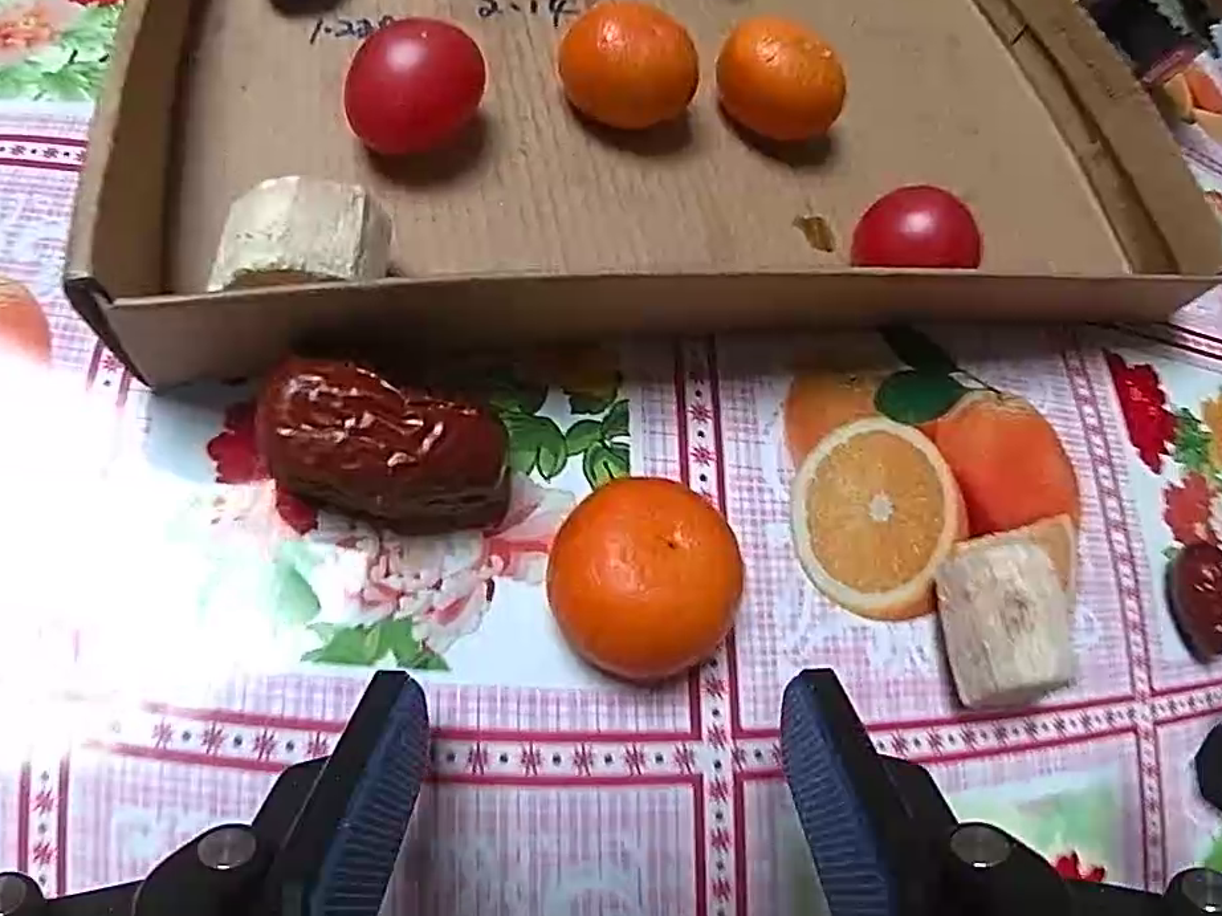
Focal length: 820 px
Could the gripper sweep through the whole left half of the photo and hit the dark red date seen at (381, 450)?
Yes
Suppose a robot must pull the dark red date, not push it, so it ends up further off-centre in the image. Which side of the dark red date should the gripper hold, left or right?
Left
